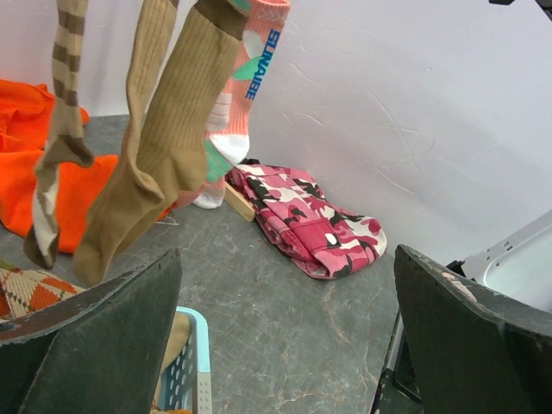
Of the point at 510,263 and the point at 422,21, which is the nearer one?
the point at 510,263

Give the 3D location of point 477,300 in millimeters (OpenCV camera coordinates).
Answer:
(49, 23, 87)

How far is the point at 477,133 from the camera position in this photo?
0.719 metres

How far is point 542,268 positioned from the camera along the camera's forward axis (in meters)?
0.445

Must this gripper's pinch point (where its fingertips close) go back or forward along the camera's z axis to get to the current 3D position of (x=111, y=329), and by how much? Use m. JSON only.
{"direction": "back", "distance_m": 0.058}

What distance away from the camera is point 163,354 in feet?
0.420

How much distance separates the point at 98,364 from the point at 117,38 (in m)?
0.809

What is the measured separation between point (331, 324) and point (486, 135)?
0.488 meters

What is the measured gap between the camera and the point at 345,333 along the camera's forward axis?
538 millimetres

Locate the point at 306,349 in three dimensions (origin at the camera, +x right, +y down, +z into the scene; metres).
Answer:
(0.040, 0.185, 0.482)

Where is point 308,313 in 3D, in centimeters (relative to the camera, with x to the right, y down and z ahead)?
(4.7, 15.5, 54.1)

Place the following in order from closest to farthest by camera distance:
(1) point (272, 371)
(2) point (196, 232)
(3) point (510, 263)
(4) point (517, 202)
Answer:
(1) point (272, 371)
(3) point (510, 263)
(2) point (196, 232)
(4) point (517, 202)

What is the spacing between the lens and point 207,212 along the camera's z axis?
2.137ft

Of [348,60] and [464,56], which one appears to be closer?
[464,56]

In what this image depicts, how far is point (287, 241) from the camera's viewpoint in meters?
0.625

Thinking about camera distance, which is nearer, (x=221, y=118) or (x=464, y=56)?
(x=221, y=118)

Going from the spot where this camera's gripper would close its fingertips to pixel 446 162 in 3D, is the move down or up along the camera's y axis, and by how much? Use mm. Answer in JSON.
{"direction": "up", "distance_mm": 111}

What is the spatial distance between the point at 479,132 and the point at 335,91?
0.305 meters

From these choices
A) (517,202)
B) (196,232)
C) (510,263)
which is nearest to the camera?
(510,263)

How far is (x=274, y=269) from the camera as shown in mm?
596

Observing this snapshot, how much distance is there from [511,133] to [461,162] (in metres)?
0.102

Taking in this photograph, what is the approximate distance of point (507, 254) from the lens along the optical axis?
46.4 centimetres

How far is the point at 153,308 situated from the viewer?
4.66 inches

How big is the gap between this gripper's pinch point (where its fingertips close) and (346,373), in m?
0.390

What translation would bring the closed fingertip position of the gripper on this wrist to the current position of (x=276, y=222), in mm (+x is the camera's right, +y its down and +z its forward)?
(-3, 9, 498)

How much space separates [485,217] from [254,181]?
0.484 meters

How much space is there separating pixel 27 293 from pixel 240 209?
462mm
